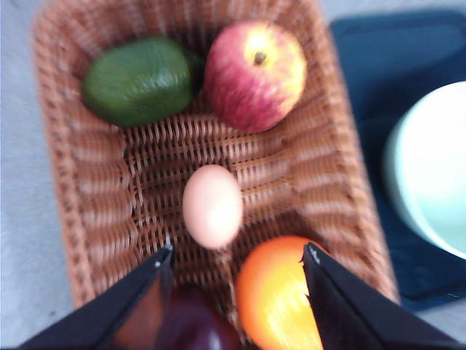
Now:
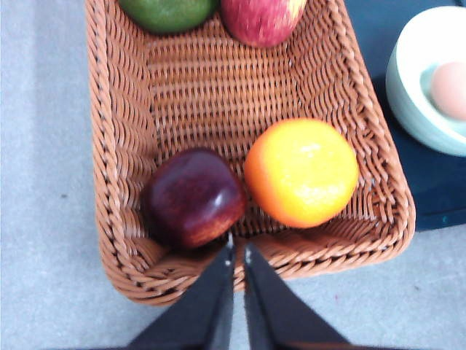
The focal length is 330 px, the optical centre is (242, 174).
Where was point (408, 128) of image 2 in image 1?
[401, 219]
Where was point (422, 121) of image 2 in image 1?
[415, 227]
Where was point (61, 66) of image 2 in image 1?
[30, 159]
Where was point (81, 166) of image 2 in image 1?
[66, 275]
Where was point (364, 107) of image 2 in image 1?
[356, 224]
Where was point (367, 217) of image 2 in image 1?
hidden
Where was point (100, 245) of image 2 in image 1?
out of view
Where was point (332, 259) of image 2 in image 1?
out of view
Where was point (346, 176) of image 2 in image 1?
hidden
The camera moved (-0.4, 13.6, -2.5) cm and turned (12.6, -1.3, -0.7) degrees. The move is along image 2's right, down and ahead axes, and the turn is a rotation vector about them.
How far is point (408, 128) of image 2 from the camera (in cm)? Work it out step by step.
Same point in image 1: (401, 219)
Lens distortion: small
Corrected for the turn = (401, 219) rotated by (-12.6, 1.3, 0.7) degrees = (419, 300)
Shift in y = 300 − 128 = 172 px
Pixels from centre = 300 − 174 = 126 px
Depth = (focal length × move down − pixels from centre × move ahead) ÷ shift = (330 × 13.6 − 126 × (-2.5)) ÷ 172 = (4488 − (-315)) ÷ 172 = 4803 ÷ 172 = 27.9 cm
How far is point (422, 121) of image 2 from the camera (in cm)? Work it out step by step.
Same point in image 1: (415, 227)
Lens distortion: small
Corrected for the turn = (415, 227) rotated by (-12.6, 1.3, 0.7) degrees = (435, 309)
Shift in y = 309 − 121 = 188 px
Pixels from centre = 309 − 174 = 135 px
Depth = (focal length × move down − pixels from centre × move ahead) ÷ shift = (330 × 13.6 − 135 × (-2.5)) ÷ 188 = (4488 − (-337.5)) ÷ 188 = 4825.5 ÷ 188 = 25.7 cm
